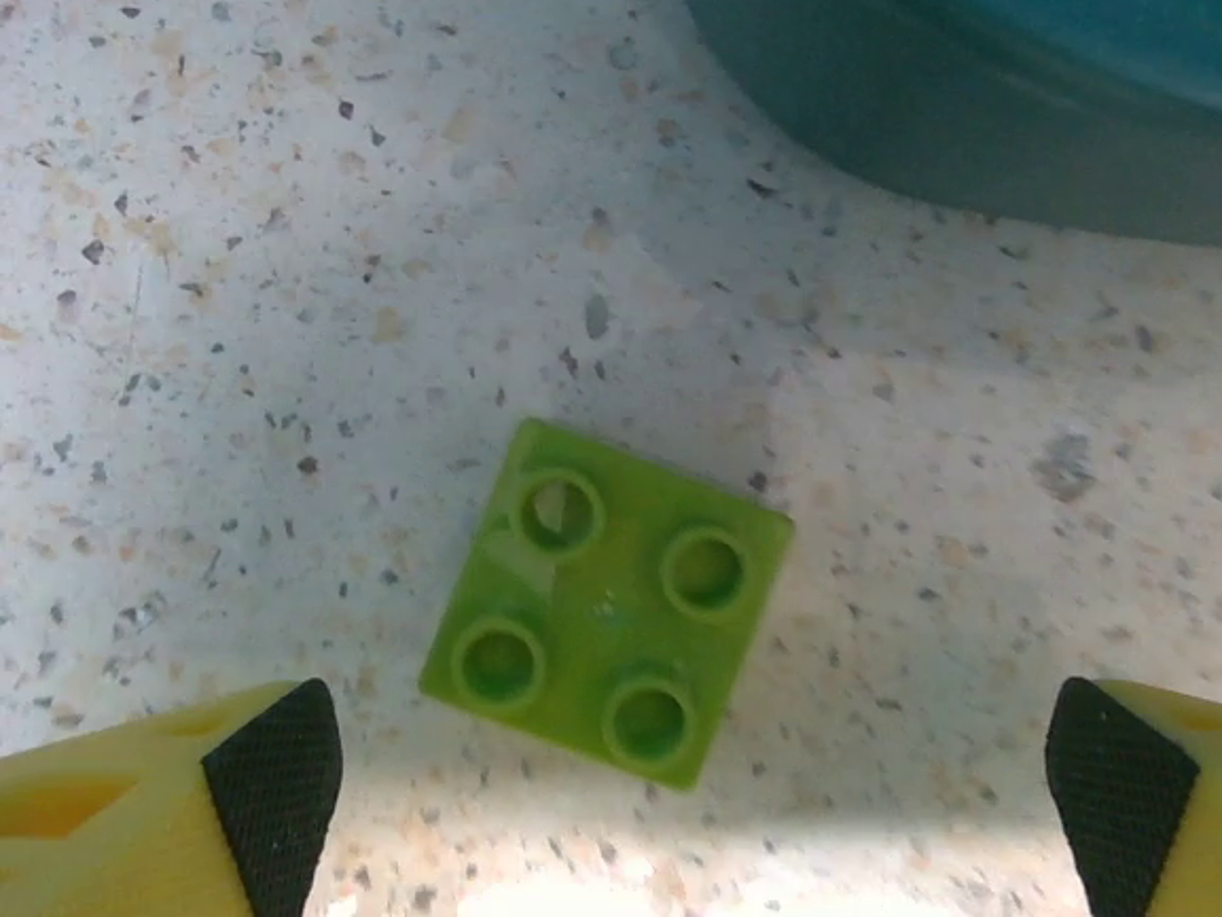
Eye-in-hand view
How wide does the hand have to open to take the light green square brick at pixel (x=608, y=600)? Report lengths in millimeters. I'd say 31 mm.
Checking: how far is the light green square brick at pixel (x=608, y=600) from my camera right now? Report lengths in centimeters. 8.6 cm, roughly.
